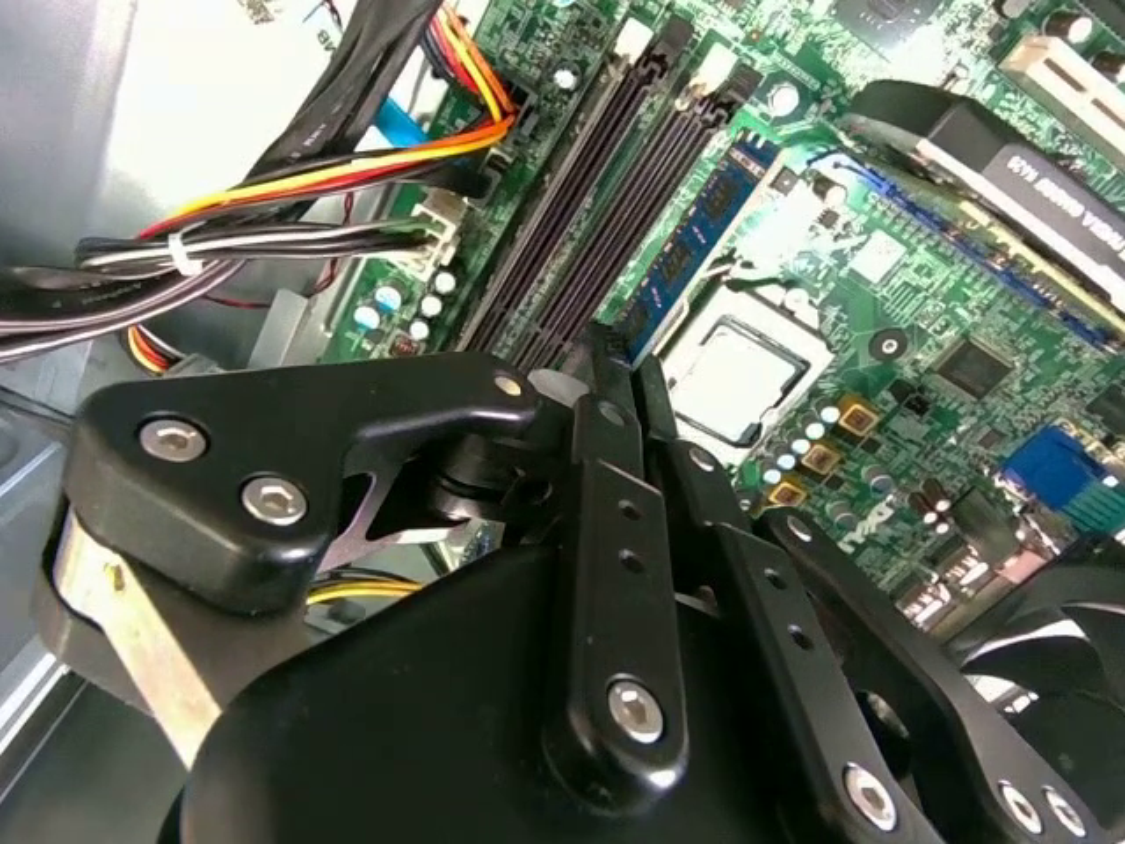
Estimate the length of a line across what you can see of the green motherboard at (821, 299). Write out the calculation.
Actual size: about 19.7 cm
Edge pixels: (350, 299), (1111, 299)
Size in pixels = 1111 - 350 = 761 px
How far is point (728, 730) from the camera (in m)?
0.076
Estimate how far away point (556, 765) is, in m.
0.063
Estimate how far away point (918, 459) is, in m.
0.246
